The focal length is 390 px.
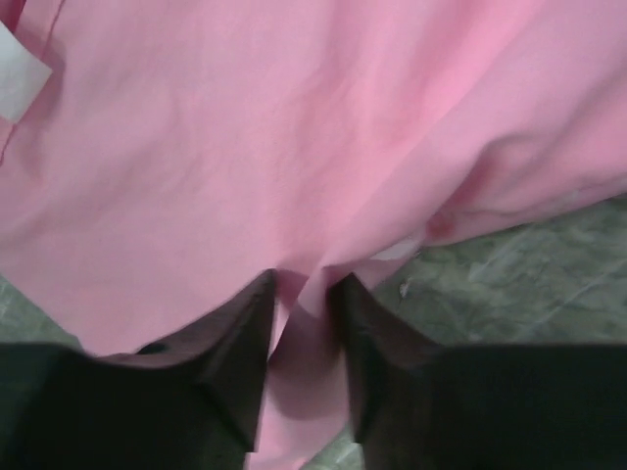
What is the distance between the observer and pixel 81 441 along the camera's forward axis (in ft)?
0.114

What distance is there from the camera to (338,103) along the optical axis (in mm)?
131

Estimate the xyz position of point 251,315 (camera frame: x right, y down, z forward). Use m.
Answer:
(-0.018, 0.021, 0.098)

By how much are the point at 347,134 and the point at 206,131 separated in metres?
0.056

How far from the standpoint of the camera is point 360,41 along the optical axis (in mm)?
122

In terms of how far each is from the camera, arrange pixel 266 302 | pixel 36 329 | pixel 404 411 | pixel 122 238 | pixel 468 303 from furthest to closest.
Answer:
pixel 36 329 > pixel 122 238 > pixel 468 303 > pixel 266 302 > pixel 404 411

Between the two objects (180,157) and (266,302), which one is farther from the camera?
(180,157)

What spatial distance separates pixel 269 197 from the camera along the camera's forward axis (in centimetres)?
14.8

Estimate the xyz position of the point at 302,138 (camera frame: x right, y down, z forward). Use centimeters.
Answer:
(-0.7, -3.4, 13.7)

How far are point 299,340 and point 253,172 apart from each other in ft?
0.214

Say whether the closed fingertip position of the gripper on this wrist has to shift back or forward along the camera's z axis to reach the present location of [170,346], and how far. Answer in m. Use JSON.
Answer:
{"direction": "back", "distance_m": 0.072}

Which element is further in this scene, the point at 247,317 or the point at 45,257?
the point at 45,257

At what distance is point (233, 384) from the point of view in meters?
0.075

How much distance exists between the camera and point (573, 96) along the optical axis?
98mm

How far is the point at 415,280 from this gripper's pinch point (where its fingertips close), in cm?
4.6

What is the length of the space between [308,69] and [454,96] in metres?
0.048

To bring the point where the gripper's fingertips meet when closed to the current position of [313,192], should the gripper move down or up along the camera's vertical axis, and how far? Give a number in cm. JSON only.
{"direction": "up", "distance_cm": 3.4}

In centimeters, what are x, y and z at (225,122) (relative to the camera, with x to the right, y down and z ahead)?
(-3.6, -4.2, 14.5)

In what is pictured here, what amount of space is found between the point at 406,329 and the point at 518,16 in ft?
0.288

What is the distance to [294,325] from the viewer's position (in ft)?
0.459

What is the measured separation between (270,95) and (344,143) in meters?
0.031

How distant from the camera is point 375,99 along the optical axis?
0.416 ft

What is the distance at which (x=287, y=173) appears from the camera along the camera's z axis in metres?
0.143

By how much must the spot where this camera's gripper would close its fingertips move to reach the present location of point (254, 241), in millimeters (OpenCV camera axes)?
(-22, -15, 8)

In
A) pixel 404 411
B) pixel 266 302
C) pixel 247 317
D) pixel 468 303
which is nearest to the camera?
pixel 404 411

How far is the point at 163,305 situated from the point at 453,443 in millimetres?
184

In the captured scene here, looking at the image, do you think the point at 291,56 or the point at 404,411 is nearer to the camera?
the point at 404,411
